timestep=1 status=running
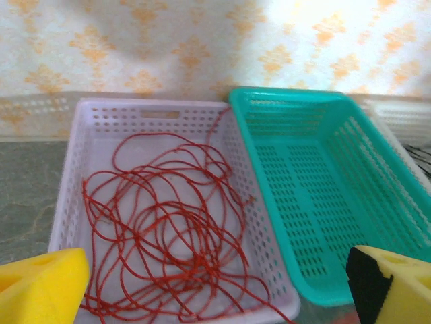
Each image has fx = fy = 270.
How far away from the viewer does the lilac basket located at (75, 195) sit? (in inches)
13 in
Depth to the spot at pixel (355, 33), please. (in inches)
17 in
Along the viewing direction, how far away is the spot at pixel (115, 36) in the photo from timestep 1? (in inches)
14 in
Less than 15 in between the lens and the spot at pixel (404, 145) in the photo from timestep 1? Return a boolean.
false
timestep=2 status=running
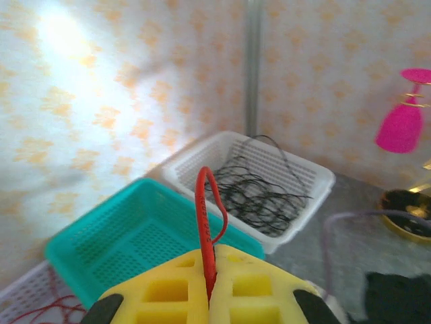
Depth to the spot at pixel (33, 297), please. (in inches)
20 in
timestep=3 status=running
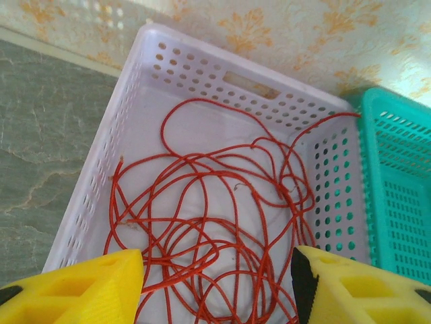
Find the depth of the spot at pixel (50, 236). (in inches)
9 in
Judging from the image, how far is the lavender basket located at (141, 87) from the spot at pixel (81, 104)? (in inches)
3 in
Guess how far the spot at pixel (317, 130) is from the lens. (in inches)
14 in
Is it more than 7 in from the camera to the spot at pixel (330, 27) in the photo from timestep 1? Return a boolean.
true
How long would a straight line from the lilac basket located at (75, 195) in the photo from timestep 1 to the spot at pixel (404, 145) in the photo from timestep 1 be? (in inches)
27 in
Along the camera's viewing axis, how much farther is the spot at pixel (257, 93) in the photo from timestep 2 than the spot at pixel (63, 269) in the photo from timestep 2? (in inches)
16 in
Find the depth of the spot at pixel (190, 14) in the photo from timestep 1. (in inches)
14 in
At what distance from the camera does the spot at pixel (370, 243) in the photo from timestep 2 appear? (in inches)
23 in
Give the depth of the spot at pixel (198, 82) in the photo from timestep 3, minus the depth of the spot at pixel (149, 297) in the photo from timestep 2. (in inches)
9 in
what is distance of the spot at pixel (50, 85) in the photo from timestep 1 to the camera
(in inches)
16 in
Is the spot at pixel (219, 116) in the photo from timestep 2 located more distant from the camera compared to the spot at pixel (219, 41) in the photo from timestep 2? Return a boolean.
true
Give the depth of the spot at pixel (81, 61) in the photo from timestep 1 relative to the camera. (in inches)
15 in
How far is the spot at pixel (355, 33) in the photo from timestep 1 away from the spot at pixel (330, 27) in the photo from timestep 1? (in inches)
2 in
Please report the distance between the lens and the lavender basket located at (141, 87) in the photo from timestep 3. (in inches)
12 in
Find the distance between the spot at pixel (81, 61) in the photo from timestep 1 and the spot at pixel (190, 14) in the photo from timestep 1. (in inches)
7 in
